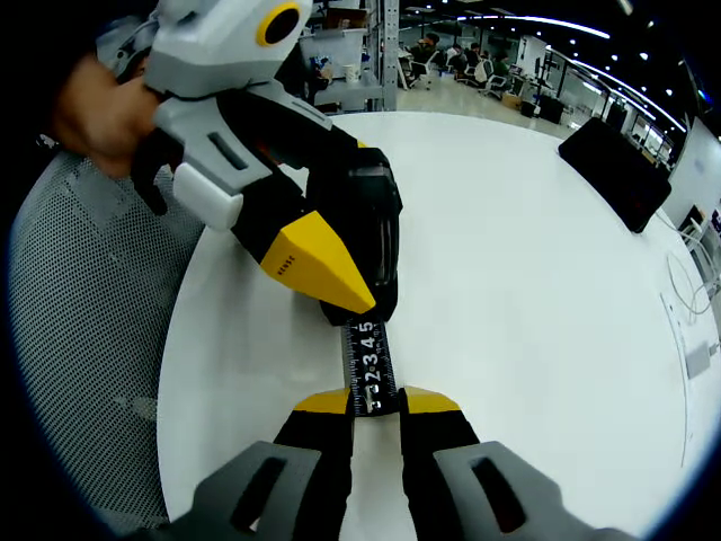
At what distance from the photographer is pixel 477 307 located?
15.3 cm

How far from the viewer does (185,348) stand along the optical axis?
0.451ft

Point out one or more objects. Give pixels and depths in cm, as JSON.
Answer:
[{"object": "case", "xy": [366, 225], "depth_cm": 10.5}]

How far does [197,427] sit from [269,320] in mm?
98

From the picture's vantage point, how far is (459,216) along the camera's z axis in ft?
0.668

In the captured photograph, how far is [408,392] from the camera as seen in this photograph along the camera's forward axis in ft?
0.321

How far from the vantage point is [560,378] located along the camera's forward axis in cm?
11.7

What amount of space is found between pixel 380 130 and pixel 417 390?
356 mm

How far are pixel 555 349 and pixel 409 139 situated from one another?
31.4 centimetres

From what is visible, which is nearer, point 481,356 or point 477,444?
point 477,444

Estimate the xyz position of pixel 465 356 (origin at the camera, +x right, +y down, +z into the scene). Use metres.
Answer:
(0.060, 0.049, 0.134)

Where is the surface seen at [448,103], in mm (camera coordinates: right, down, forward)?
(1148, -2520, 2655)

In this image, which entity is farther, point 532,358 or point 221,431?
point 532,358

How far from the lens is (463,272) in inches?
6.69

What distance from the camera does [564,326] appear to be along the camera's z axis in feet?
0.455

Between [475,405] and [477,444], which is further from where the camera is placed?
[475,405]

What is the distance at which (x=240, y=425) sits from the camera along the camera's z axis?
111mm

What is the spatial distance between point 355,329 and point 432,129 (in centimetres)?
35.1
